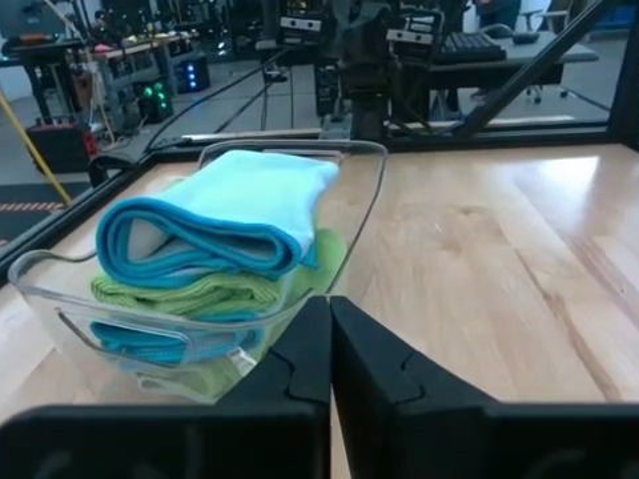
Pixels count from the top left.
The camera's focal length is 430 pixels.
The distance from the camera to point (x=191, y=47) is four thousand two hundred seventy-five millimetres.
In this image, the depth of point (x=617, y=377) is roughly two hundred sixty-eight millimetres.
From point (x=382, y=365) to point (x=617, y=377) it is two hundred sixty-seven millimetres.
